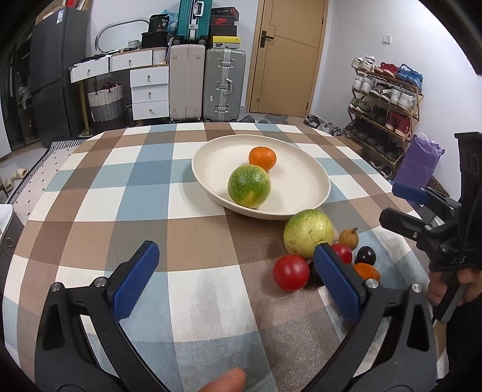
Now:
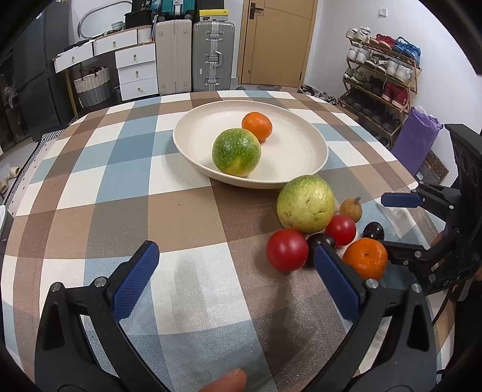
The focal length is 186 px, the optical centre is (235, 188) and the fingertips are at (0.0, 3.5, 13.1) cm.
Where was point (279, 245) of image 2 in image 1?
[284, 267]
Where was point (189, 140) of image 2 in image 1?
[205, 171]
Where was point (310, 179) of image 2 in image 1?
[313, 212]
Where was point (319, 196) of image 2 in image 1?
[320, 227]
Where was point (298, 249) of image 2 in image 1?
[301, 271]
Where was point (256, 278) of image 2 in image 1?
[263, 296]
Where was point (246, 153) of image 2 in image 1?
[258, 187]
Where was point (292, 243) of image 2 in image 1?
[295, 266]
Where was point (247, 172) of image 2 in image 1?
[258, 204]
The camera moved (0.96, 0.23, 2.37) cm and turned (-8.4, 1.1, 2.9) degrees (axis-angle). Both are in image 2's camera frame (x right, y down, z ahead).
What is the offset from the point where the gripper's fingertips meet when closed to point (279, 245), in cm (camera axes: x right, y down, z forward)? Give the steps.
Match in image 1: (284, 267)
Lens distortion: too large to triangulate
Estimated depth: about 12.0 cm
Right of the camera: about 3.0 cm
Down from the camera: about 3.8 cm
Offset = (right, down, depth) - fingertips = (3.0, 3.8, 12.0) - (0.0, 3.5, 13.1) = (3.0, 0.3, -1.1) cm
Between the fingers? maybe
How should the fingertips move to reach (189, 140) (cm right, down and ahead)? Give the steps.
Match in image 1: (205, 171)
Lens distortion: too large to triangulate
Estimated depth: about 23.0 cm
Right of the camera: about -6.0 cm
Down from the camera: about -6.3 cm
Offset = (right, down, depth) - fingertips = (-6.0, -6.3, 23.0) - (0.0, 3.5, 13.1) = (-6.0, -9.8, 9.9) cm
Between the fingers? no
